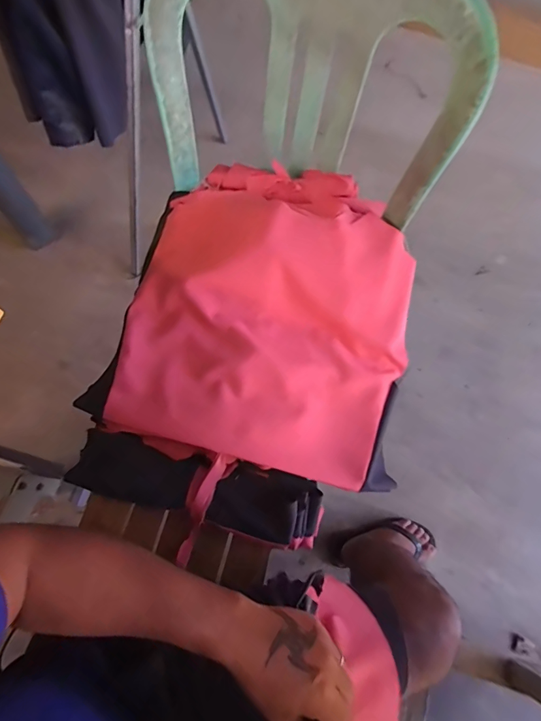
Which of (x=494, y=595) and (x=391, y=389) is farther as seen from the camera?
(x=494, y=595)

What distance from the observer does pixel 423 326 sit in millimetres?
1208

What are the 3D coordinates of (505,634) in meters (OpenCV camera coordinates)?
(0.545, 0.636, 0.882)

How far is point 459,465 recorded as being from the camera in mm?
1026

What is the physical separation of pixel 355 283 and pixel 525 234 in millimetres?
1097

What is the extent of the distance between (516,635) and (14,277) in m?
1.650

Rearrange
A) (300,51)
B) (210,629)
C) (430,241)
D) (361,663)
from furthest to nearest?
(430,241), (300,51), (361,663), (210,629)

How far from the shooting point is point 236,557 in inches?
22.25

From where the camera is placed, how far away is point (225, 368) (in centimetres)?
54.6

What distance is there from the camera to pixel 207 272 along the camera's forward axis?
0.566m

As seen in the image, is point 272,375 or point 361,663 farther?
point 272,375

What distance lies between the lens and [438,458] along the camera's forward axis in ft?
3.375

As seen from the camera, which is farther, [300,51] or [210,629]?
[300,51]

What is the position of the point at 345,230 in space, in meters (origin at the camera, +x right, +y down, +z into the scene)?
(0.108, -0.188, 0.550)

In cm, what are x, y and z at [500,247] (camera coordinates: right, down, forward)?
(78.1, -38.2, 129.0)

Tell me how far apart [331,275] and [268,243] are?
4.03 inches

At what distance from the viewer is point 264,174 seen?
60.1 centimetres

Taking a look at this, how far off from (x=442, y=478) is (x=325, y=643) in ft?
2.599

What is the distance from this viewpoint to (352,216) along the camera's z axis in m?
0.556

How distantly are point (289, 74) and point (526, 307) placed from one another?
1.111 meters

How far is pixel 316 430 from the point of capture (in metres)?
0.539

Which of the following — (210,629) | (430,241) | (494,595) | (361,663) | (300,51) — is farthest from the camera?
(430,241)

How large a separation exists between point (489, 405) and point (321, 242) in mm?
799
